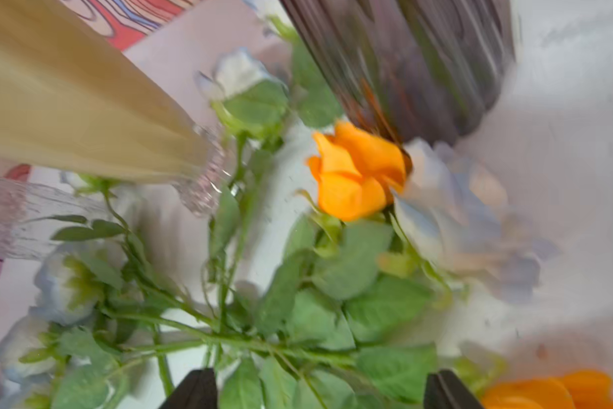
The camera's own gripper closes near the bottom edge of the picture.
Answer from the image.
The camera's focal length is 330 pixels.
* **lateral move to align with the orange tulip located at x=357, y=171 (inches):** 0.7 right
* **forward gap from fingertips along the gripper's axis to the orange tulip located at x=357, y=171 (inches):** 4.8
